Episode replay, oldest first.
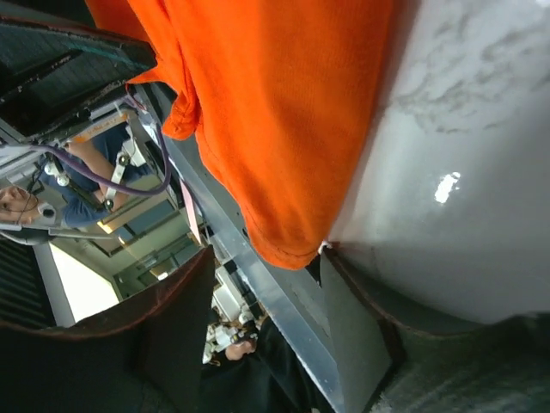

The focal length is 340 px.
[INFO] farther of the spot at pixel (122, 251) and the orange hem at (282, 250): The spot at pixel (122, 251)
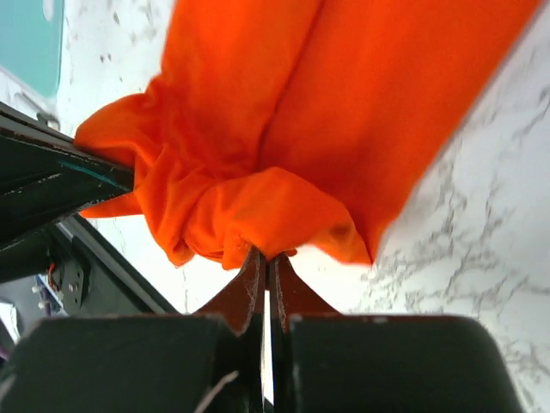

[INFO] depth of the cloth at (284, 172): 15.1 cm
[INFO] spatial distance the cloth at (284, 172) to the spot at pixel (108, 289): 31.7 cm
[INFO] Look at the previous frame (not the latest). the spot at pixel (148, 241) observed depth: 421.5 cm
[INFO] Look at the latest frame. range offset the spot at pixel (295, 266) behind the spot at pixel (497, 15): 8.4 cm
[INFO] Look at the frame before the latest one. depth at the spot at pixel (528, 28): 3.9 cm
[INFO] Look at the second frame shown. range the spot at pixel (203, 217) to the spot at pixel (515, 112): 14.7 cm
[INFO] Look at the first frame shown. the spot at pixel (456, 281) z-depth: 7.9 cm
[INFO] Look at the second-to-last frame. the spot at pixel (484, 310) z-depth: 7.6 cm
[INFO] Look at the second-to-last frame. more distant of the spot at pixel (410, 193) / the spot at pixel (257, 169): The spot at pixel (257, 169)
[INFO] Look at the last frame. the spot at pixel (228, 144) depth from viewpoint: 21.6 cm
